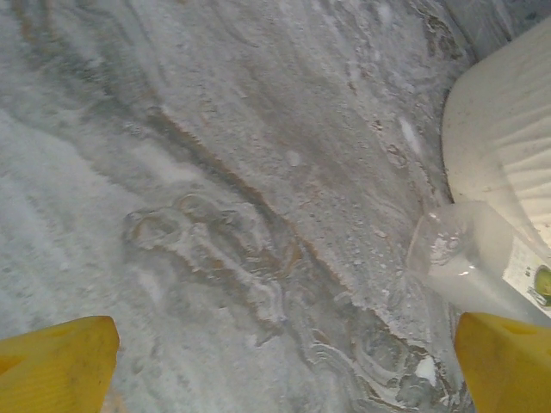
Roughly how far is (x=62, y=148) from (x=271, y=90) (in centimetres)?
12.7

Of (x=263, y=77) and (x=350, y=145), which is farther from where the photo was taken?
(x=350, y=145)

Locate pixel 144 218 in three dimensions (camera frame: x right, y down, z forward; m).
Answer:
(-0.071, 0.006, 0.176)

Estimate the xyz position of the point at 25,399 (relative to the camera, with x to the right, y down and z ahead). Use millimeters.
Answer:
(-48, 36, 63)

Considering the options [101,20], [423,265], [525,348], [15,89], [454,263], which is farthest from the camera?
[423,265]

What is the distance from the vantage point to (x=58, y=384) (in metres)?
0.072

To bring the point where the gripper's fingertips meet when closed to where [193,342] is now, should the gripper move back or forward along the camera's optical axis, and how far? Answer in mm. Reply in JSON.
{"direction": "forward", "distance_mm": 82}

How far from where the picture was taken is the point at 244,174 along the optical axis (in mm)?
205

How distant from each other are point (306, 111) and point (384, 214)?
0.308ft

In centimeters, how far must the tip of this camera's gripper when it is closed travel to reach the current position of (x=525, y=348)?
5.5

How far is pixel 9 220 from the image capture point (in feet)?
0.492

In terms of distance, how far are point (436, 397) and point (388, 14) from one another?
0.309 metres

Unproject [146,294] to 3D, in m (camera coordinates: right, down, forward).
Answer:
(-0.067, 0.044, 0.170)

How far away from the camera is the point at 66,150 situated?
6.50 inches

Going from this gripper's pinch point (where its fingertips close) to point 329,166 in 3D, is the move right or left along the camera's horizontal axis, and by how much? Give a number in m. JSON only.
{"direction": "right", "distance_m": 0.033}

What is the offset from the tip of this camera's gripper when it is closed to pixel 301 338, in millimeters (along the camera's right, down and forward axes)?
(12, 44, 109)

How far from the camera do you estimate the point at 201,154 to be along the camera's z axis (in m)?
0.195

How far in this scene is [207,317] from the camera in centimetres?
18.0

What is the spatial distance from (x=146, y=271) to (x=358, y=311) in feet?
0.446

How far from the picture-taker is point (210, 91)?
0.204 metres

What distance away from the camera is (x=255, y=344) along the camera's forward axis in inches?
7.45

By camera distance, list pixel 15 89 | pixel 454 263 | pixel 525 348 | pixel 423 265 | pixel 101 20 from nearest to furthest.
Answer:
pixel 525 348 → pixel 15 89 → pixel 101 20 → pixel 454 263 → pixel 423 265

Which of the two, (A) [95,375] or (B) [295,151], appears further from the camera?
(B) [295,151]

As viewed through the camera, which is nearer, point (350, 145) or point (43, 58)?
point (43, 58)

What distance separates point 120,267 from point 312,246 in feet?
0.367

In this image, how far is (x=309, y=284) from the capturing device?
0.211 metres

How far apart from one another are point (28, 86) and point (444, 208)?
275mm
